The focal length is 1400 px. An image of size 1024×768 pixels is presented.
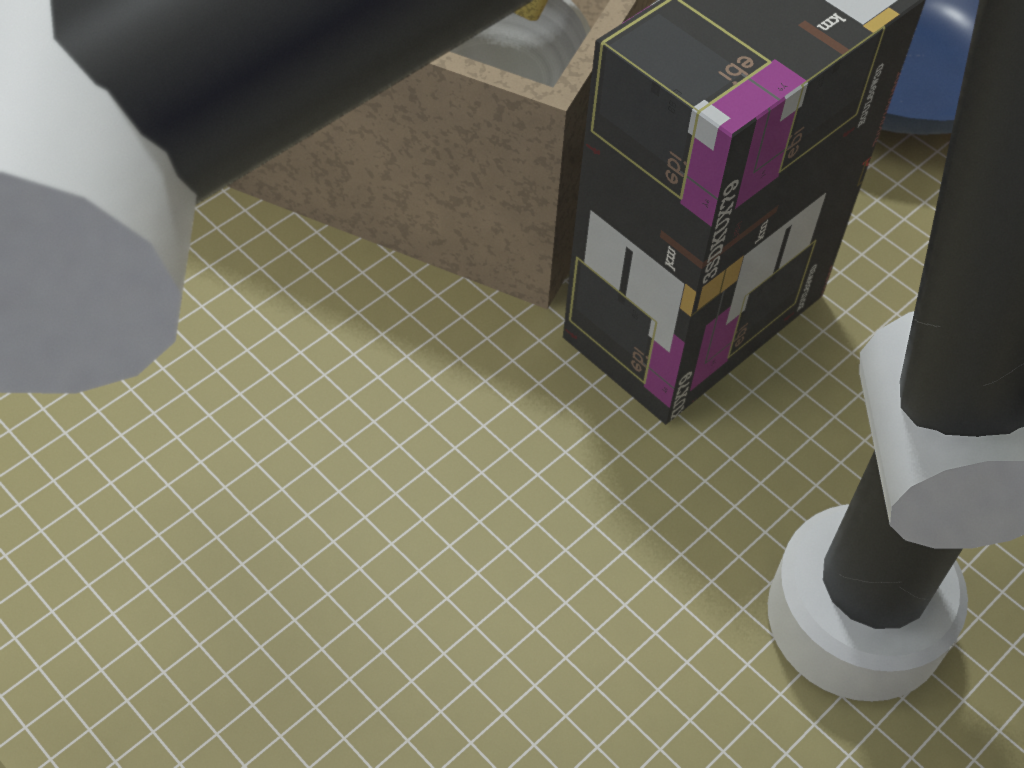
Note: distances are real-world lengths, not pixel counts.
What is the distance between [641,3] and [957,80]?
0.22 meters

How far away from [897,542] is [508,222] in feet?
0.72

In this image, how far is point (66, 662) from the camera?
1.700 feet

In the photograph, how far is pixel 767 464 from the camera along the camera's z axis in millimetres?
580

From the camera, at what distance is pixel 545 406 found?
1.943 ft

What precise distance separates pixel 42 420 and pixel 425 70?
21.4 cm

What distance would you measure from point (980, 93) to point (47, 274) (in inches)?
8.14

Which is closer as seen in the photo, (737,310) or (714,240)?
(714,240)

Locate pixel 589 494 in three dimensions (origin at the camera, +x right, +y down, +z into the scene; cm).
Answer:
(3.1, 4.5, 56.8)

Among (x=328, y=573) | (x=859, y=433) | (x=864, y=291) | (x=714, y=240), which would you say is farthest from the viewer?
(x=864, y=291)

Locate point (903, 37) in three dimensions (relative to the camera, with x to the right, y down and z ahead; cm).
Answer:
(14.0, -12.4, 50.2)

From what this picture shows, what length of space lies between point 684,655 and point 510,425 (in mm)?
122

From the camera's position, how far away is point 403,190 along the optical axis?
1.976 ft

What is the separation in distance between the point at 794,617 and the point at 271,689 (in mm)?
193

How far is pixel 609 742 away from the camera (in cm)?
50.8

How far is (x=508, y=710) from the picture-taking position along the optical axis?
51.4 centimetres

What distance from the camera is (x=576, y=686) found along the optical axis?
1.707 feet

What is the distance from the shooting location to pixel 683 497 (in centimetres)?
56.9

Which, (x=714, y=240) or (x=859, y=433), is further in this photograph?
(x=859, y=433)

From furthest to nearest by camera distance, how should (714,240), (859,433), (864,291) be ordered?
(864,291)
(859,433)
(714,240)

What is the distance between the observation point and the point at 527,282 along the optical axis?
61.4 cm

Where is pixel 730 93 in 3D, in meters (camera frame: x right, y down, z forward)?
(0.072, -0.096, 0.462)
